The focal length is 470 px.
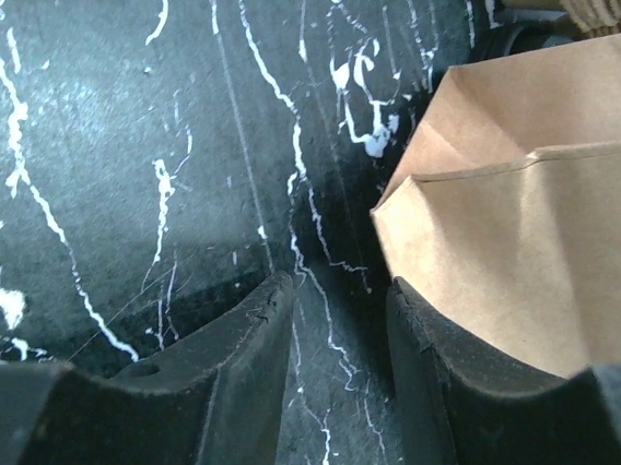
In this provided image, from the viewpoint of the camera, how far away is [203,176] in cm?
13.8

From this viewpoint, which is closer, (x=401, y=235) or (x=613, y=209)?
(x=613, y=209)

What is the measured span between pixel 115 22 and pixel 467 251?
12.5 centimetres

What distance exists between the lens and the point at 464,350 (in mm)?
83

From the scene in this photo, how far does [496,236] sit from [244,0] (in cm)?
10.9

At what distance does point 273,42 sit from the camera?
15.2 centimetres

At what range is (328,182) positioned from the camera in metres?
0.172

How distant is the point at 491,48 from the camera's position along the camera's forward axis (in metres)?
0.239

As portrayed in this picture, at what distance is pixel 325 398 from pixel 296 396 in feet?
0.047

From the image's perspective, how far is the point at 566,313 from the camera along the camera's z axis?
0.504ft

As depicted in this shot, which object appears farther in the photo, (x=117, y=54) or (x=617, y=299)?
(x=617, y=299)

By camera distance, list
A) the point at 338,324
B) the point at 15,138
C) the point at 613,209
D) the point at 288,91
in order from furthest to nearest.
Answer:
the point at 338,324 → the point at 288,91 → the point at 613,209 → the point at 15,138

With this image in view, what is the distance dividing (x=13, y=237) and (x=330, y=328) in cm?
10.6

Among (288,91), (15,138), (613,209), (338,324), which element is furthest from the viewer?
(338,324)

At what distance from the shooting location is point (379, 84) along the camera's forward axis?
0.617 feet

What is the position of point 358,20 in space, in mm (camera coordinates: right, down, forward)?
(18, -81, 177)

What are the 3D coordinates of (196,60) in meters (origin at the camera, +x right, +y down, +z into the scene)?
(-0.032, -0.048, 0.134)

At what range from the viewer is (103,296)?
0.400 ft

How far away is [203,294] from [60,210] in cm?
4.5

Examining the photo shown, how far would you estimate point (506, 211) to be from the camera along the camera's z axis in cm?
14.8

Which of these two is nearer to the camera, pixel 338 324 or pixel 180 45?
pixel 180 45

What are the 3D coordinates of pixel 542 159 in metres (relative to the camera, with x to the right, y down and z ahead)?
(0.069, -0.022, 0.135)

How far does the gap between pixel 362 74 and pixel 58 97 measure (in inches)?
4.24
